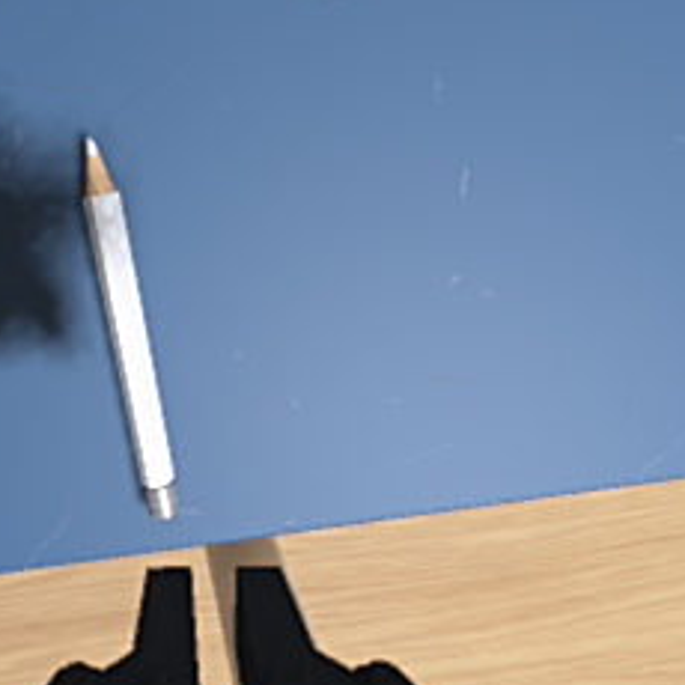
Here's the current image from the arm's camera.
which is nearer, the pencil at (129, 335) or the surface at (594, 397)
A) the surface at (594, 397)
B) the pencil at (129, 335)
B
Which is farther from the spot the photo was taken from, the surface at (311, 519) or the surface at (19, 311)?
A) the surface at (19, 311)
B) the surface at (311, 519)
B
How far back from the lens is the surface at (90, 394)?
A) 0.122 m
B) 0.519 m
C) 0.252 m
C
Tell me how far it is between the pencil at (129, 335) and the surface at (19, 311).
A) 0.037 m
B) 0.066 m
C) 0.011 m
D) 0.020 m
A
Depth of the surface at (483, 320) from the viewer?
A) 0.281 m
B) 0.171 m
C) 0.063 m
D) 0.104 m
A
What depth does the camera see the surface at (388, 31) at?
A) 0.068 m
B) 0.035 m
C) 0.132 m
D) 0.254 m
D
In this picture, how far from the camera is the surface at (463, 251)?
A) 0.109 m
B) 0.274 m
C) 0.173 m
B
